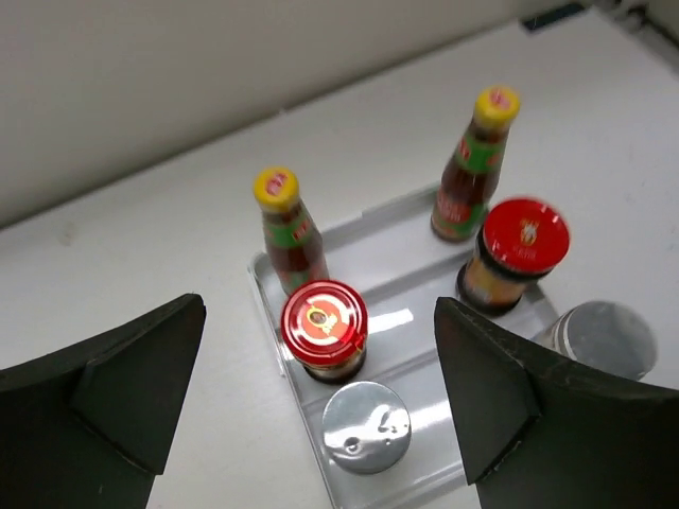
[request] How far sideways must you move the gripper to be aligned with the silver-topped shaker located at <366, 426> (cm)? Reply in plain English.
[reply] Measured sideways from the fingers, the position of the silver-topped shaker located at <366, 426> is 2.8 cm to the right.
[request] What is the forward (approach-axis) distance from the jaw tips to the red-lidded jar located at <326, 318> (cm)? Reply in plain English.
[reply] The forward distance from the fingertips along the gripper's axis to the red-lidded jar located at <326, 318> is 8.1 cm.
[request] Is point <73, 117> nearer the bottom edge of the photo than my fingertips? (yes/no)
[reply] No.
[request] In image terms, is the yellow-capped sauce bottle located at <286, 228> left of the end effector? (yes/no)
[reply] yes
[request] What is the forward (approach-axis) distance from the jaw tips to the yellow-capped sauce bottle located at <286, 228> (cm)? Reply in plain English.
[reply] The yellow-capped sauce bottle located at <286, 228> lies ahead of the gripper tips, along the gripper axis, by 14.4 cm.
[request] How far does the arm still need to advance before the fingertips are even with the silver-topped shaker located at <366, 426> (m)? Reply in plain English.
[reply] In the pointing direction, the distance still to close between the jaws and the silver-topped shaker located at <366, 426> is 0.006 m.
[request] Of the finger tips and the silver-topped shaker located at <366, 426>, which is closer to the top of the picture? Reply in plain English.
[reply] The finger tips are nearer the top of the picture than the silver-topped shaker located at <366, 426>.
